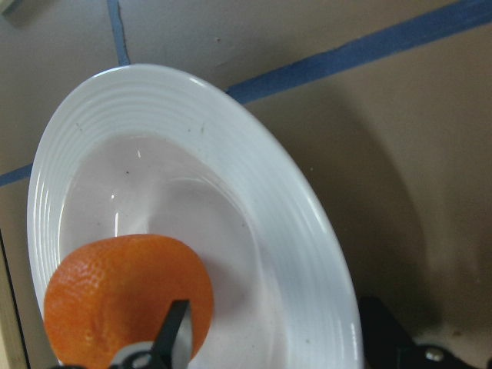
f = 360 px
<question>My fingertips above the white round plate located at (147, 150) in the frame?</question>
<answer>Nope.</answer>
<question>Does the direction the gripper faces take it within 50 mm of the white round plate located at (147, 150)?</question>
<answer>Nope</answer>
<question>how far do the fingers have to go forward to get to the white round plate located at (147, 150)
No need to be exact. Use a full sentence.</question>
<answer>Along the gripper's pointing direction, the white round plate located at (147, 150) lies ahead of the fingertips by 3 cm.</answer>
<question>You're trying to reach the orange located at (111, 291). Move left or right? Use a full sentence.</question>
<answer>From the hand's current position, the orange located at (111, 291) is to the left.</answer>
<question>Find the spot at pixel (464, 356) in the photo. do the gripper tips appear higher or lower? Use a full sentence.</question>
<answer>The gripper tips are higher in the photo.</answer>
